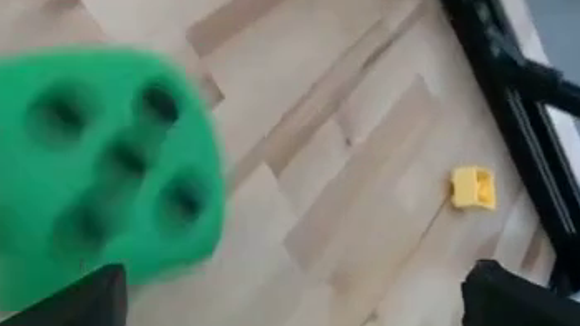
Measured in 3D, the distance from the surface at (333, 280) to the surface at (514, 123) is 29.5 centimeters.
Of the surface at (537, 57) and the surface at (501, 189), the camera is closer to the surface at (501, 189).
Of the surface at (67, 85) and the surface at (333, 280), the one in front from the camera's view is the surface at (67, 85).
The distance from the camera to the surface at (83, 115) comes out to 15.5 centimeters.
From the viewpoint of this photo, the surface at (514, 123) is 54.0 centimeters away.
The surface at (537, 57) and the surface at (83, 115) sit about 60.1 centimeters from each other.
